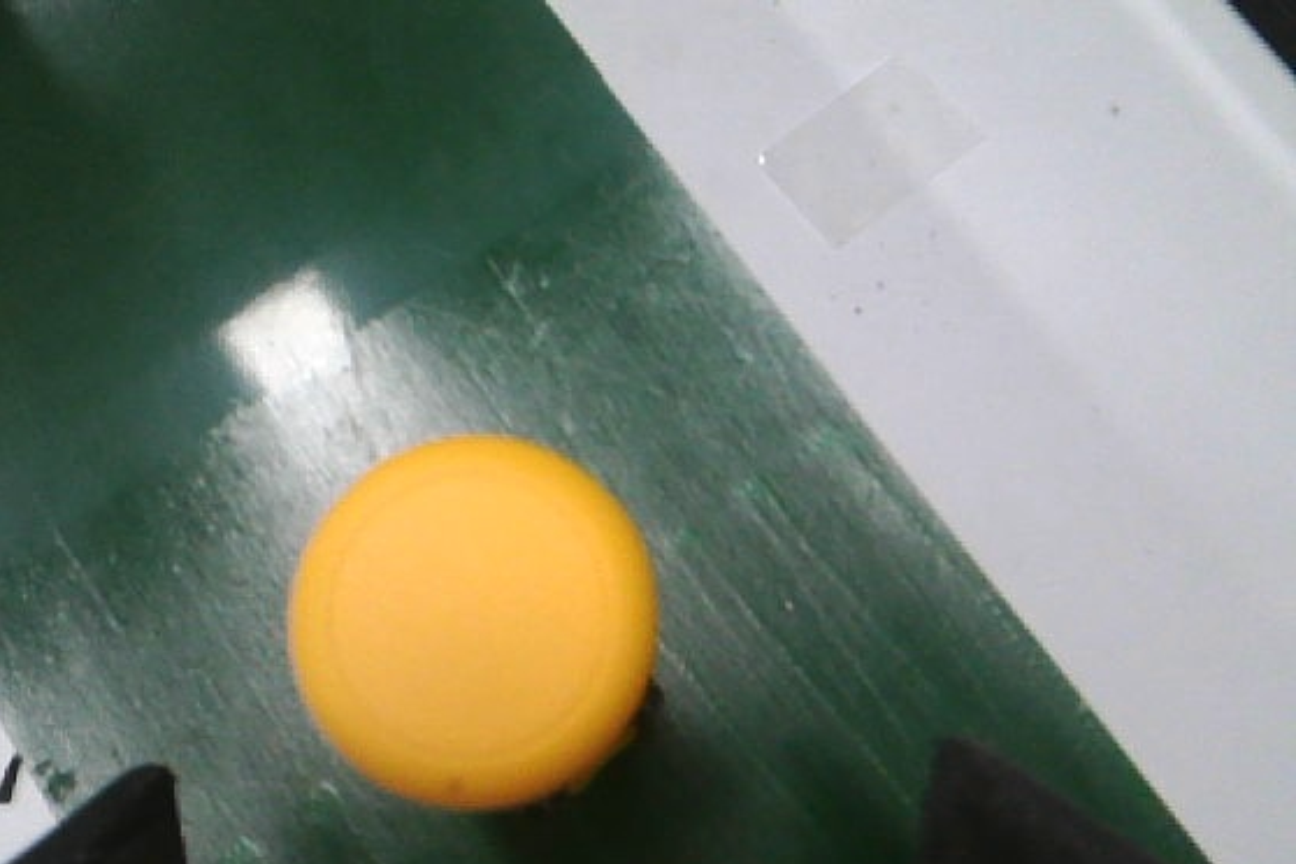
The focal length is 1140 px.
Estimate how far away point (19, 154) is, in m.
0.209
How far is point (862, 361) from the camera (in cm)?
26.7
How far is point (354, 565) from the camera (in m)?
0.112
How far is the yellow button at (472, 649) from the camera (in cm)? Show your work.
Actual size ≈ 3.6 cm
Opposite edges: (472, 437), (472, 807)
Size in the image = 807 − 437 = 370 px
Distance = focal length × actual size / size in the image = 1140 × 3.6 / 370 = 11.1 cm
